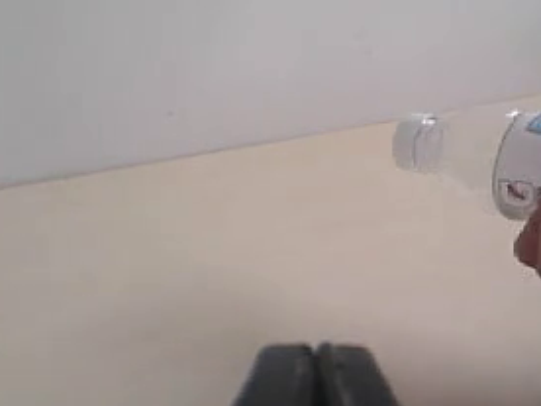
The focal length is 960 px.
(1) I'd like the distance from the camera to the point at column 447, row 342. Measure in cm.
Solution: About 64.7 centimetres
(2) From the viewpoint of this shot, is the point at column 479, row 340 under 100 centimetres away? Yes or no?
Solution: Yes
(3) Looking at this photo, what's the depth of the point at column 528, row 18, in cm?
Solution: About 98.5 centimetres
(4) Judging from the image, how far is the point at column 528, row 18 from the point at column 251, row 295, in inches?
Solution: About 19.5 inches
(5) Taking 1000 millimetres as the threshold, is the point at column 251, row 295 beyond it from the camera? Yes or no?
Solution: No
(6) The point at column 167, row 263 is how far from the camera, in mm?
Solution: About 684 millimetres
